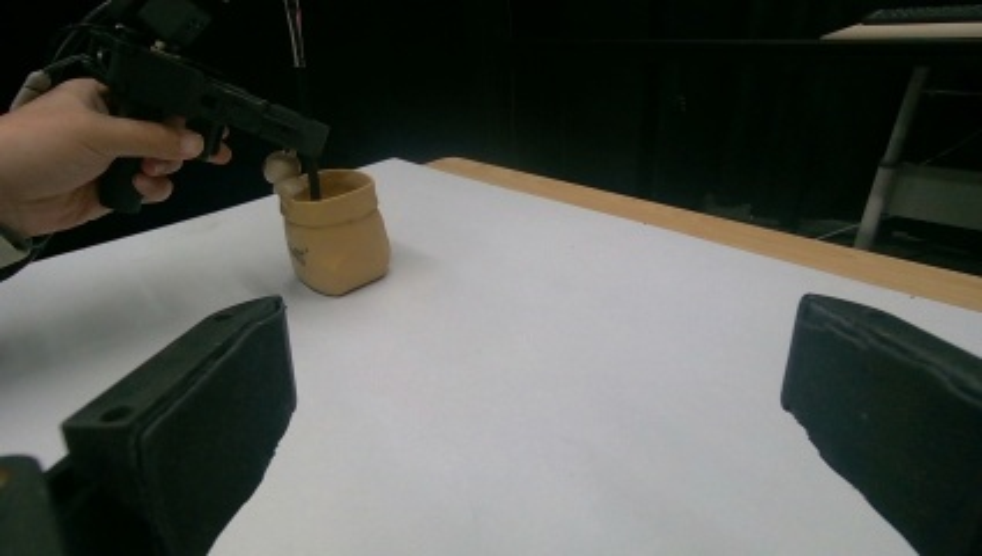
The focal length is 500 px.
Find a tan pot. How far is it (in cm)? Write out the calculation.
Position in the image: (336, 225)
Edges: (287, 243), (381, 220)
Size in pixels = sqrt((381 - 287)^2 + (243 - 220)^2) = 97 px
True size: about 7.1 cm
Depth = focal length * true size / size in pixels = 500 * 7.1 / 97 = 36.6 cm
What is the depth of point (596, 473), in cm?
22.6
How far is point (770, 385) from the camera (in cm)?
26.7
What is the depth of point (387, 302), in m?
0.370
